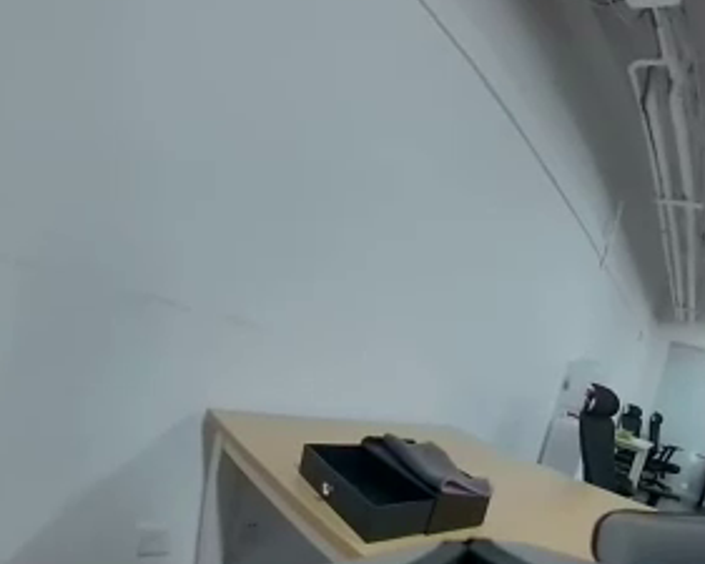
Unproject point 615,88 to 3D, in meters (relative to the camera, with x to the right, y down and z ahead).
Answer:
(1.656, -1.408, 2.094)

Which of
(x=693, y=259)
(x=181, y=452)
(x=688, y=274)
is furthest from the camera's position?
(x=688, y=274)

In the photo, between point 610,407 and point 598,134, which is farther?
point 598,134

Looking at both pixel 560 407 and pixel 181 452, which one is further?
pixel 560 407

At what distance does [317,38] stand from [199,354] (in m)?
0.834

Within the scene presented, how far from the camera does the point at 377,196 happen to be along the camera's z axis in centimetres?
114.0

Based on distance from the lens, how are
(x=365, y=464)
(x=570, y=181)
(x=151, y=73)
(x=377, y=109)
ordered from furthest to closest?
(x=570, y=181) → (x=377, y=109) → (x=151, y=73) → (x=365, y=464)

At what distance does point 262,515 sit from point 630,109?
10.484 feet

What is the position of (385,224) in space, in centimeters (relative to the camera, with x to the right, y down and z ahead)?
(9.5, -17.6, 116.6)

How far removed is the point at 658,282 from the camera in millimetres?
3654

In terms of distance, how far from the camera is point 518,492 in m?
0.723

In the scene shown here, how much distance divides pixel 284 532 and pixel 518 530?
75.1 centimetres

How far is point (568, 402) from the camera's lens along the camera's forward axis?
6.772ft

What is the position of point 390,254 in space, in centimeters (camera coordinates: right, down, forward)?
(11.3, -8.6, 118.4)

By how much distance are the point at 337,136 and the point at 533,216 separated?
1097mm

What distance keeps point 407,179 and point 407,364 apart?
61.3 centimetres

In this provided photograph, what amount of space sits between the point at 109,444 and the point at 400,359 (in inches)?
33.92

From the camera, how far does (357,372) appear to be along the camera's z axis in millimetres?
1141

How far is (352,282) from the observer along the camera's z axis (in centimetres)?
110.9

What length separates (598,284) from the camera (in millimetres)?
2302

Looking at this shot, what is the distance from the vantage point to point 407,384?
1.273 metres

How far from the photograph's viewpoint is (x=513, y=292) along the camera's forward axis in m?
1.638

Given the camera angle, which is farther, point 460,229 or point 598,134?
point 598,134
